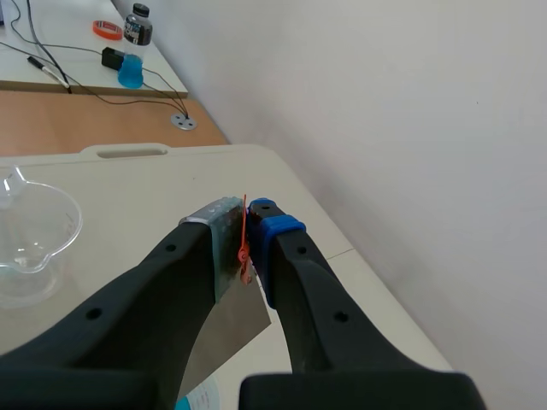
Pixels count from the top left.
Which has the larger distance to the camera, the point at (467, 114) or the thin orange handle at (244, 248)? The point at (467, 114) is more distant.
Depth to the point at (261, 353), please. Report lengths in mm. 365 millimeters or so.
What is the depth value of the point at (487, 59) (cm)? 48.8 centimeters from the camera.
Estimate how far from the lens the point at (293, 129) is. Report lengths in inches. Depth: 31.4 inches.
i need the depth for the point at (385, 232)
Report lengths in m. I'd estimate 0.665 meters.
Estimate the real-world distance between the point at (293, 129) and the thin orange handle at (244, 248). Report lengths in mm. Approximately 702 millimeters.
